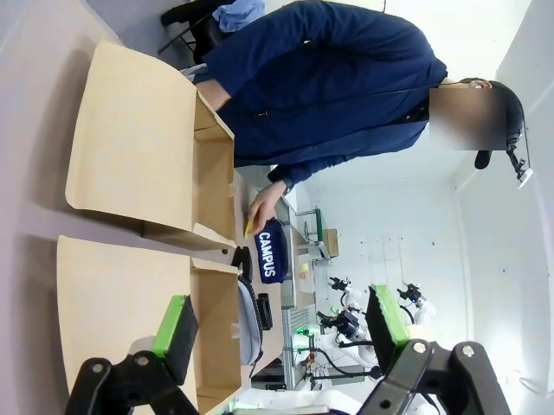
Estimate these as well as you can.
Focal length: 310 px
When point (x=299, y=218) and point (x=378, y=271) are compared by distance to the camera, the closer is point (x=299, y=218).
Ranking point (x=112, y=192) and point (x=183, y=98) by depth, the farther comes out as point (x=183, y=98).
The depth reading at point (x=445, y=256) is 10.6ft.
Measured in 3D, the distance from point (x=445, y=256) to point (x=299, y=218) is 6.6ft.
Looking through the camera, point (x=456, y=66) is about 7.0ft away.
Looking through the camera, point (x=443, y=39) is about 6.3ft away.
